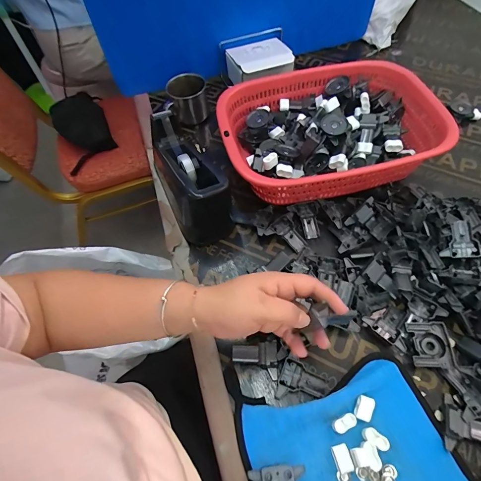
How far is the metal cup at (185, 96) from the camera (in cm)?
63.2
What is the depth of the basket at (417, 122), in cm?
53.4
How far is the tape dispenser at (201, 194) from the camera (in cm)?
49.3
